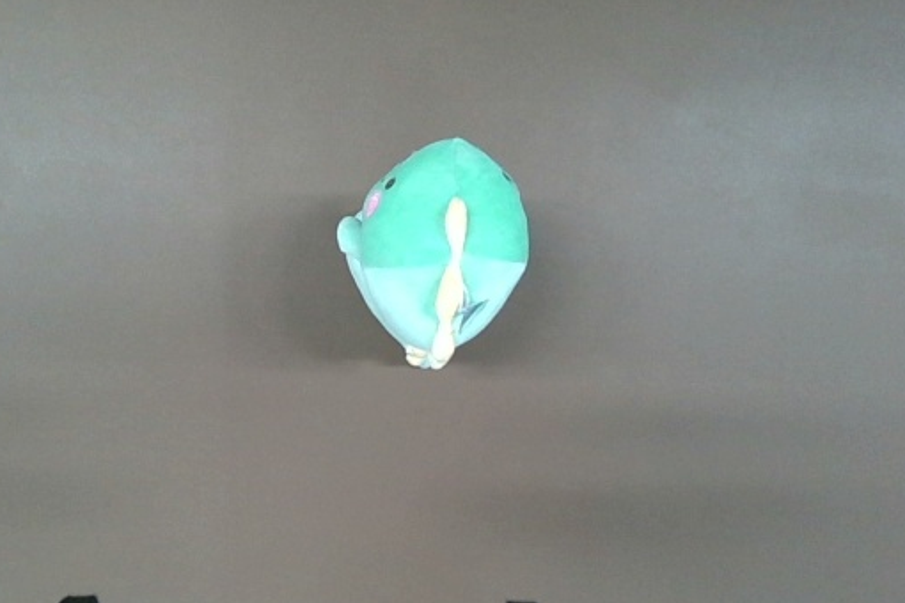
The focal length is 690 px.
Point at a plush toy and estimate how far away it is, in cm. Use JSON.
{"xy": [433, 245], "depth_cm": 38.6}
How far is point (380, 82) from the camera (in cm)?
54.2
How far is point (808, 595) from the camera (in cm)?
60.8
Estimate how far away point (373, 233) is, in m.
0.410
